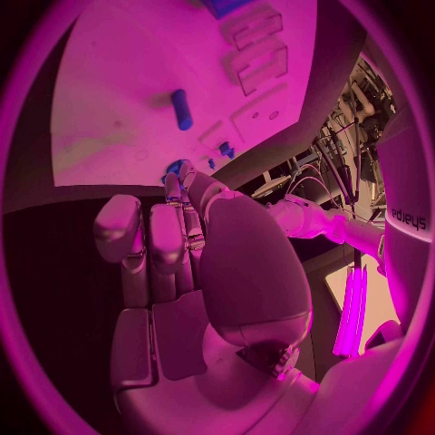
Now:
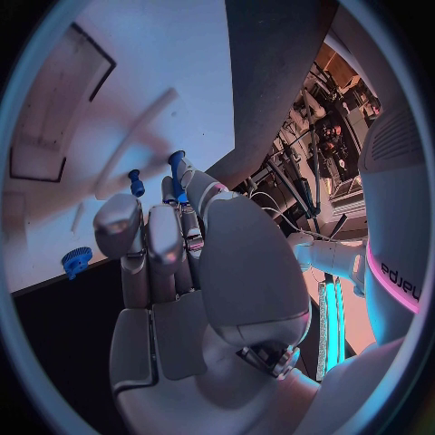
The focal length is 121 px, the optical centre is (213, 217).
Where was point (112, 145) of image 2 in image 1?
[256, 95]
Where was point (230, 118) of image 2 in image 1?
[301, 101]
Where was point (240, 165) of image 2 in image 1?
[296, 138]
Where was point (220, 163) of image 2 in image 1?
[286, 131]
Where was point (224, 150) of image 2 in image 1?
[291, 121]
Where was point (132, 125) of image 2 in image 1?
[267, 90]
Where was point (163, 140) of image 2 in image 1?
[273, 103]
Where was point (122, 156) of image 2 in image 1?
[257, 102]
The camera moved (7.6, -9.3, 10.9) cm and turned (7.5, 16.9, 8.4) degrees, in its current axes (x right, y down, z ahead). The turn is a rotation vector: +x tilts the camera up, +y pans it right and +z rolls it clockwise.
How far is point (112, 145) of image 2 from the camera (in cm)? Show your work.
Match in image 1: (256, 95)
Lens distortion: too large to triangulate
Estimated depth ~ 6.8 cm
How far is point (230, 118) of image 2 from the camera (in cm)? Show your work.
Match in image 1: (301, 101)
Lens distortion: too large to triangulate
Estimated depth ~ 13.7 cm
